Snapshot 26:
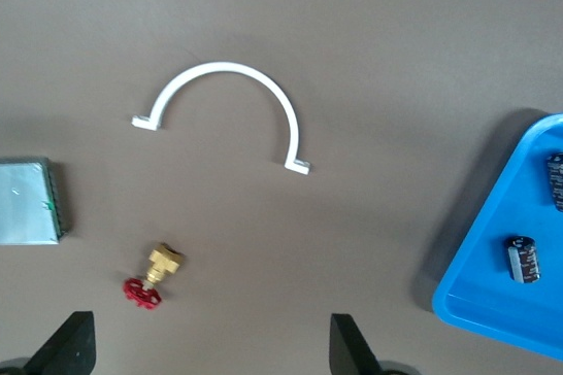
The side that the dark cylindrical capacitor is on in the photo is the right.
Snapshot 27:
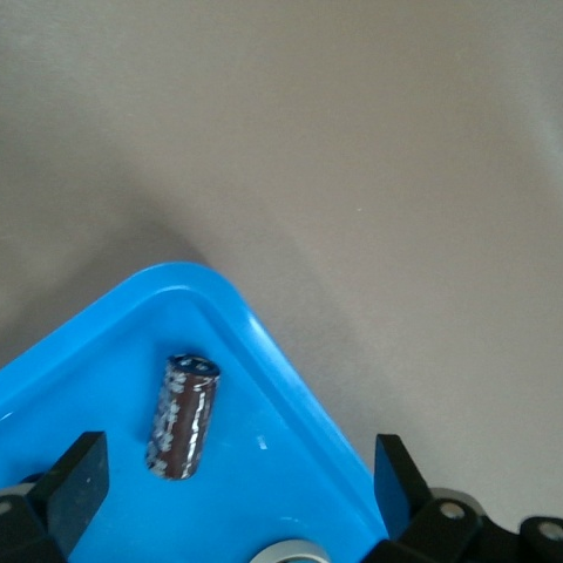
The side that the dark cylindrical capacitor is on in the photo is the left.
